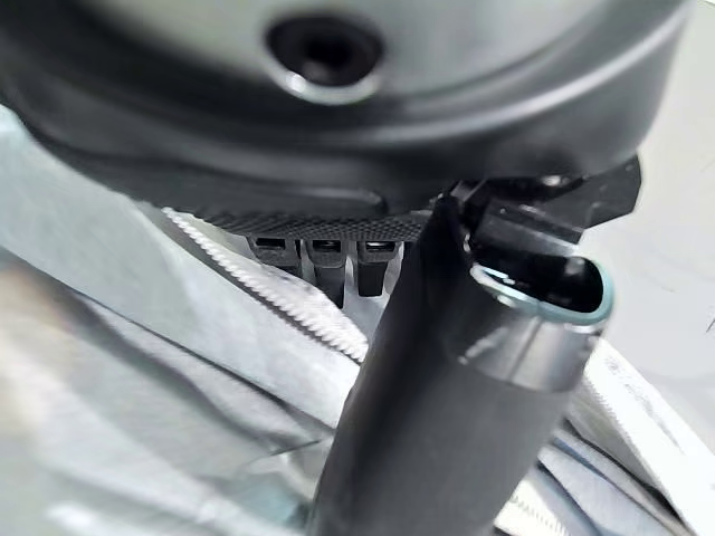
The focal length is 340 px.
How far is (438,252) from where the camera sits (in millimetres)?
68

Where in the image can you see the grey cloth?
(134,369)

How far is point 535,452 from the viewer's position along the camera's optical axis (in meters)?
0.072

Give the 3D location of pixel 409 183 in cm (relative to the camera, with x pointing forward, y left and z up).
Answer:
(6.5, -0.7, 1.9)

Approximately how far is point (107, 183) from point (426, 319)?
0.066 m

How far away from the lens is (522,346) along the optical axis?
6.0 centimetres

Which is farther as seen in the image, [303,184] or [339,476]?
[339,476]

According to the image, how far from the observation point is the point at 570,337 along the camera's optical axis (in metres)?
0.061

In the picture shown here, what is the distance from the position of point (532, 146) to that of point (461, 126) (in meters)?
0.012

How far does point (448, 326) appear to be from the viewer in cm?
6.3

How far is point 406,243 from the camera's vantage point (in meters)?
0.126

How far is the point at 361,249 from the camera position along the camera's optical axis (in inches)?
4.93

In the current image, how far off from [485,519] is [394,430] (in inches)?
1.25

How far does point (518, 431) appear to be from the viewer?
0.219 feet

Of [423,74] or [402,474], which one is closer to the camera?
[423,74]

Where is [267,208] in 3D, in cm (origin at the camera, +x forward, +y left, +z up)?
(6.9, 2.2, 1.5)

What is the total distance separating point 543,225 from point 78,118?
0.257ft
